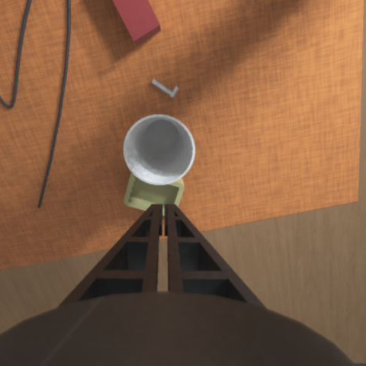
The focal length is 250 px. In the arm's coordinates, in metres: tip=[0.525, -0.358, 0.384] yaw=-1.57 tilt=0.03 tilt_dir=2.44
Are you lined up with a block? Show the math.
Block: pixel (138, 19)
Going straight down, the gripper lands at: (167, 130)
Error right in the image ≈ -0.041 m
Error up in the image ≈ 0.151 m
Image right, in the arm's axes = (cos(yaw), sin(yaw)) = (cos(-1.57), sin(-1.57)) = (0.001, -1.000)
Image up, in the arm's axes = (-sin(yaw), cos(yaw)) = (1.000, 0.001)
Move = error right · image right + error up · image up = -0.041 · (0.001, -1.000) + 0.151 · (1.000, 0.001) = (0.151, 0.041) m
Target = tip + move = (0.525, -0.358) + (0.151, 0.041) = (0.676, -0.317) m
Length of the move = √(0.151² + 0.041²) = 0.156 m
Lined up (within 0.02 m)? 0.156 ≥ 0.02, so no
